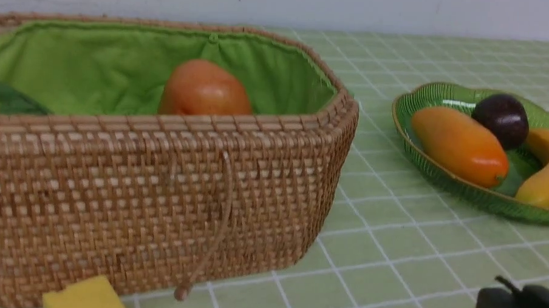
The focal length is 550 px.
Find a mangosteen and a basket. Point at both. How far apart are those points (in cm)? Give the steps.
Mangosteen: pixel (499, 110), depth ≈ 57.7 cm
Basket: pixel (140, 197), depth ≈ 30.3 cm
Gap across the image ≈ 30.9 cm
Depth gap = 57.7 - 30.3 = 27.4 cm
Total distance = √(gap across the image² + depth gap²) = √(30.9² + 27.4²) = 41.3 cm
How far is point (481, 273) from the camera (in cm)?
45.6
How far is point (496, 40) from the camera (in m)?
1.015
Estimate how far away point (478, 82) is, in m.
0.807
